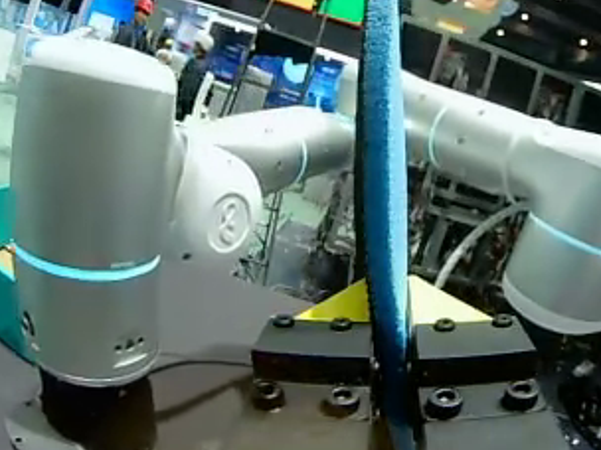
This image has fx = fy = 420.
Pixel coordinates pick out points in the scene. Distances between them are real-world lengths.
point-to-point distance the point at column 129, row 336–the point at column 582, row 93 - 2.638 m
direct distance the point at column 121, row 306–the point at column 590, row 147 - 0.367 m
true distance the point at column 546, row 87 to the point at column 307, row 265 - 2.234 m
